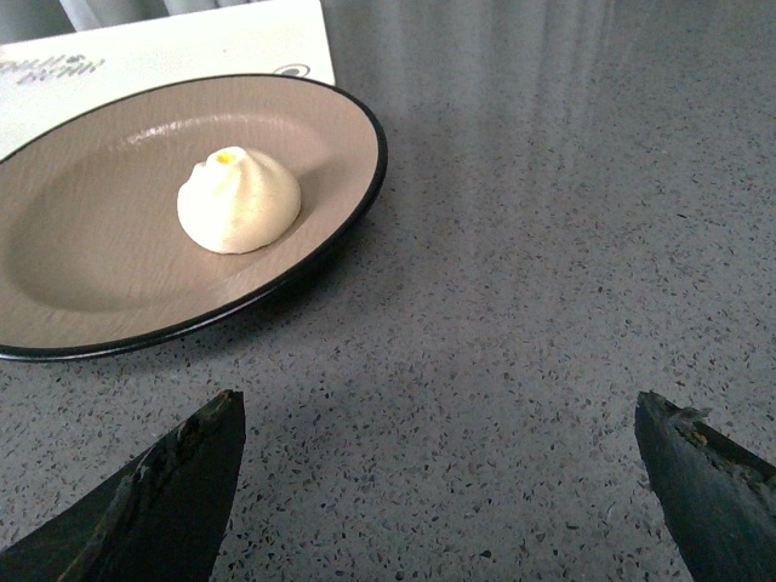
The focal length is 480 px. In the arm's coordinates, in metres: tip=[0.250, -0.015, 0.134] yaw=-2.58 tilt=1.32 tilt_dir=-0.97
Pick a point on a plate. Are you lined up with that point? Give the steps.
Plate: at (74, 279)
Going straight down, the gripper lands at: (447, 543)
Gap right in the picture: about -0.168 m
Gap up in the picture: about 0.115 m
Picture right, in the arm's axes = (cos(yaw), sin(yaw)) = (cos(-2.58), sin(-2.58)) = (-0.846, -0.533)
Picture up, in the arm's axes = (-sin(yaw), cos(yaw)) = (0.533, -0.846)
Move = gap right * picture right + gap up * picture up = -0.168 * (-0.846, -0.533) + 0.115 * (0.533, -0.846) = (0.203, -0.008) m
New position = tip + move = (0.250, -0.015) + (0.203, -0.008) = (0.453, -0.023) m
Distance to move = sqrt(0.203^2 + (-0.008)^2) = 0.203 m
Lined up (within 0.02 m)? 0.203 >= 0.02, so no
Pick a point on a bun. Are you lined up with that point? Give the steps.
Bun: at (239, 201)
Going straight down, the gripper lands at: (447, 543)
Gap right in the picture: about -0.077 m
Gap up in the picture: about 0.125 m
Picture right, in the arm's axes = (cos(yaw), sin(yaw)) = (cos(-2.58), sin(-2.58)) = (-0.846, -0.533)
Picture up, in the arm's axes = (-sin(yaw), cos(yaw)) = (0.533, -0.846)
Move = gap right * picture right + gap up * picture up = -0.077 * (-0.846, -0.533) + 0.125 * (0.533, -0.846) = (0.132, -0.065) m
New position = tip + move = (0.250, -0.015) + (0.132, -0.065) = (0.382, -0.080) m
Distance to move = sqrt(0.132^2 + (-0.065)^2) = 0.147 m
Lined up (within 0.02 m)? 0.147 >= 0.02, so no
